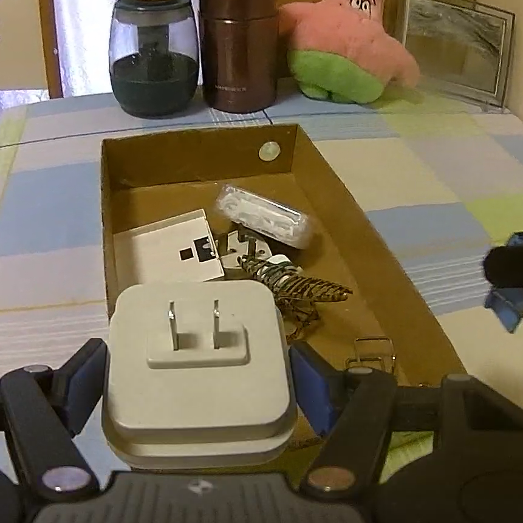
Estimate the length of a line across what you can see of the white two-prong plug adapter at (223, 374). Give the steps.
Physical size ≈ 5.3 cm
Endpoints: (108, 378), (288, 372)
Size in the image = √((288 - 108)² + (378 - 372)²) = 180 px
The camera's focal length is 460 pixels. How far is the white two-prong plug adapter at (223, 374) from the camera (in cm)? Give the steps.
Depth = focal length × physical size / size in the image = 460 × 5.3 / 180 = 13.5 cm
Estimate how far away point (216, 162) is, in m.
0.479
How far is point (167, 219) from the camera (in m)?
0.442
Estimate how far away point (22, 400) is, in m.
0.084
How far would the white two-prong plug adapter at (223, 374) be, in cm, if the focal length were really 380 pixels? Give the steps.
Depth = focal length × physical size / size in the image = 380 × 5.3 / 180 = 11.2 cm
